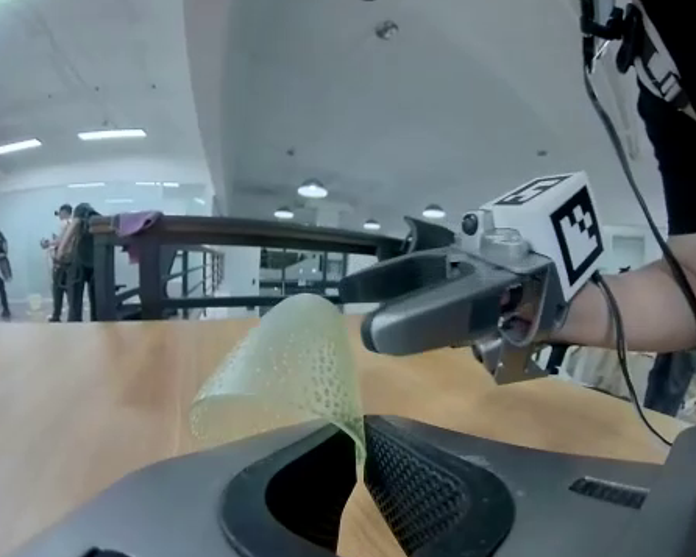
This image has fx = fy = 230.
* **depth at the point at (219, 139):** 7.5 ft
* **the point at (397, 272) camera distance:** 0.7 ft
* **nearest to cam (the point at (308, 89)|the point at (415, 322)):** the point at (415, 322)
